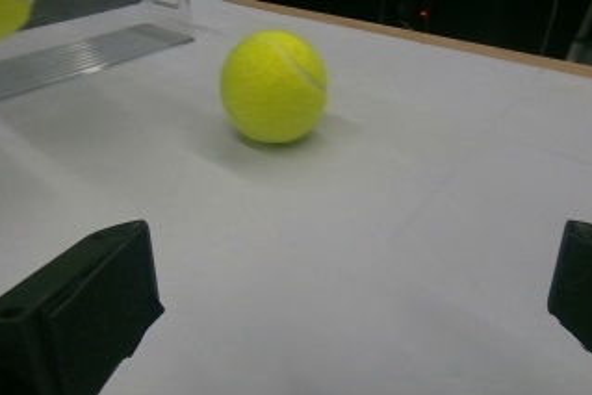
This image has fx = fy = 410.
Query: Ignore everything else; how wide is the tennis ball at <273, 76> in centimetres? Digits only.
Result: 5.9
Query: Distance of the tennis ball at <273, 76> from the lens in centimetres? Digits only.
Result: 21.7
